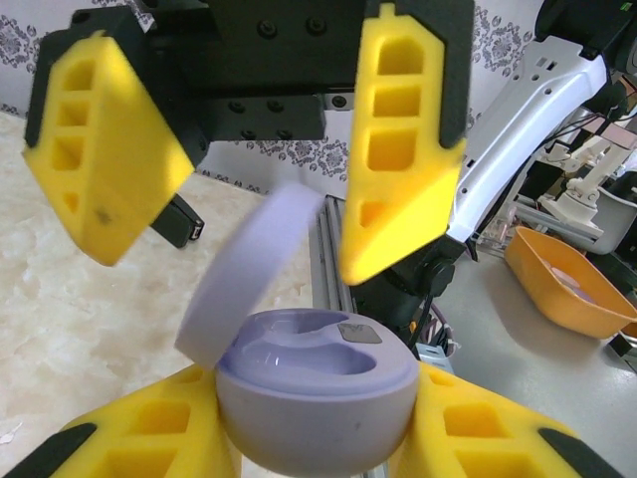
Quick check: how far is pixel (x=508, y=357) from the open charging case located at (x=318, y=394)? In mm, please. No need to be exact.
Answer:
548 mm
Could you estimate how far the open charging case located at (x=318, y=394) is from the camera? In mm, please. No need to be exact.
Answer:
62 mm
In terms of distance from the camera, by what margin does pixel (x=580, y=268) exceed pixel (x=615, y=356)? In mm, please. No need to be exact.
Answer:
134 mm
